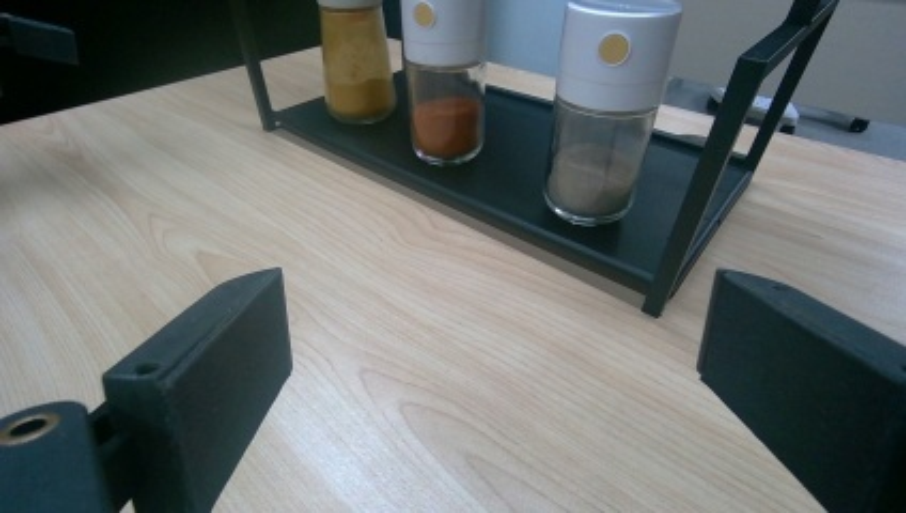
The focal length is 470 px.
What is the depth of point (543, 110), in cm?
50.3
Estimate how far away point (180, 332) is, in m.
0.07
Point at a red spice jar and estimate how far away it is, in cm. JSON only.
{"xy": [445, 22], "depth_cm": 31.7}
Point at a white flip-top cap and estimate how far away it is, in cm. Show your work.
Position in the image: (618, 41)
Endpoints: (560, 55), (669, 55)
Span in the image = 669 - 560 = 109 px
Physical span ~ 5.7 cm
Depth = focal length * physical span / span in the image = 470 * 5.7 / 109 = 24.6 cm
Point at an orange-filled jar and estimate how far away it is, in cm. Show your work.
Position in the image: (360, 95)
Endpoints: (323, 63), (387, 58)
Span in the image = sqrt((387 - 323)**2 + (63 - 58)**2) = 64 px
Physical span ~ 6.1 cm
Depth = focal length * physical span / span in the image = 470 * 6.1 / 64 = 44.8 cm
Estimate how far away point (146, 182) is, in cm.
43.3
